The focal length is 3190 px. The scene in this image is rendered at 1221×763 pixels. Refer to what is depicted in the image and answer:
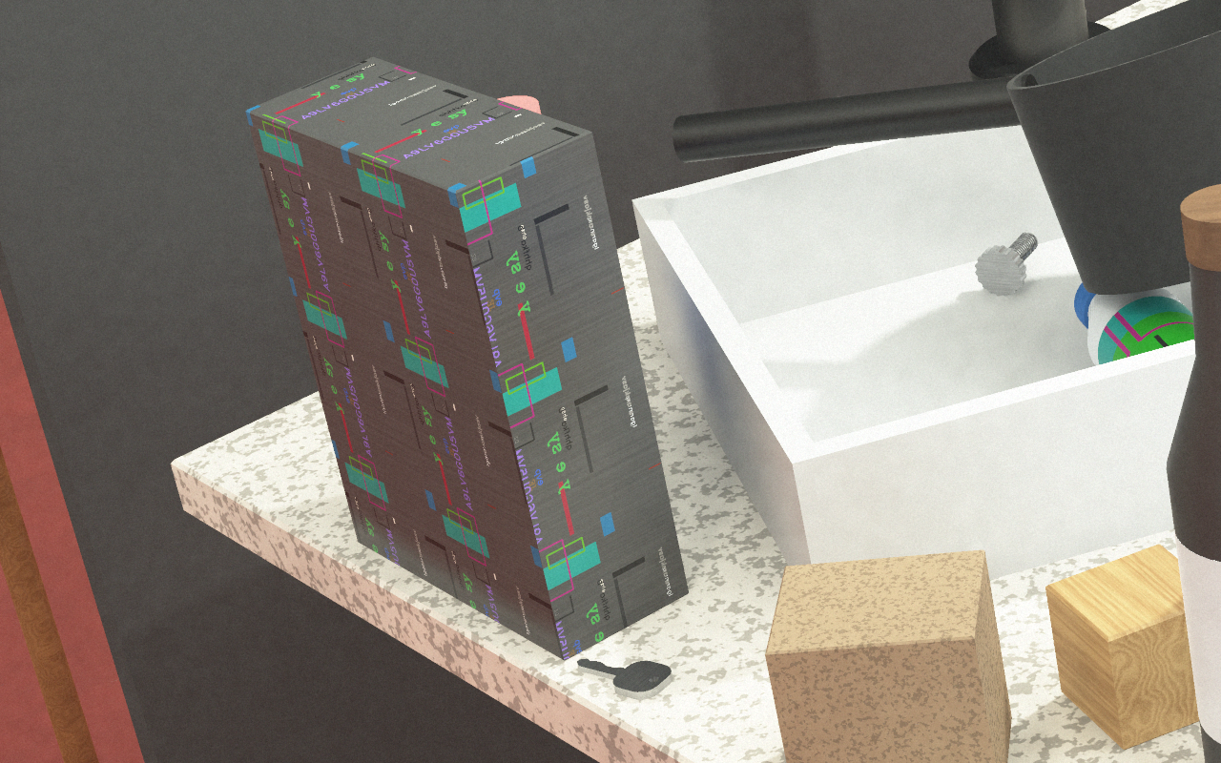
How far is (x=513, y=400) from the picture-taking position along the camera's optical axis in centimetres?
124.2

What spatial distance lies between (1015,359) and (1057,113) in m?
0.15

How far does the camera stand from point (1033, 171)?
153.8 cm

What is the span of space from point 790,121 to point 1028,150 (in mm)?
145

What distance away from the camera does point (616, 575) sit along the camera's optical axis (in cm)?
129.5

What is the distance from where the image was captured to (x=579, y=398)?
126.1 centimetres

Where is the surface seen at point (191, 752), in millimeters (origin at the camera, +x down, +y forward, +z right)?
(200, 1717, -226)

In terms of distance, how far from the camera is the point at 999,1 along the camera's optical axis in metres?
1.67

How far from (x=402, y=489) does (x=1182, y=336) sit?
335 millimetres

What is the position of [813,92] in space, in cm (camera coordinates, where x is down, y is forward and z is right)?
(-16.8, 185.1, 11.8)

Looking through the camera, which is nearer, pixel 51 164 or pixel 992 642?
pixel 992 642

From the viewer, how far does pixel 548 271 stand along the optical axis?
1.24 m

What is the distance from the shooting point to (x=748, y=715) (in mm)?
1229

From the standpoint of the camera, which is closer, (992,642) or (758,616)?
(992,642)

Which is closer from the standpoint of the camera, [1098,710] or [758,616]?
[1098,710]

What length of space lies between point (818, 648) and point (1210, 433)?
0.557ft

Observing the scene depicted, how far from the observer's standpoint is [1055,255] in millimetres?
1539

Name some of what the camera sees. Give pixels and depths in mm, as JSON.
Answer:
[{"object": "key", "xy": [631, 677], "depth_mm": 1264}, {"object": "block", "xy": [1126, 646], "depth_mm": 1141}]
